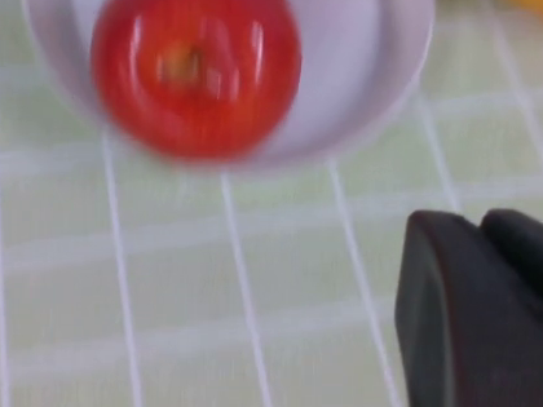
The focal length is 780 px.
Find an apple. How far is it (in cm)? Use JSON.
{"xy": [195, 41], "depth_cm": 28.7}
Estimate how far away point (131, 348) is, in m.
0.303
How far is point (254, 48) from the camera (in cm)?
28.7
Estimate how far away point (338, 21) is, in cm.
37.5
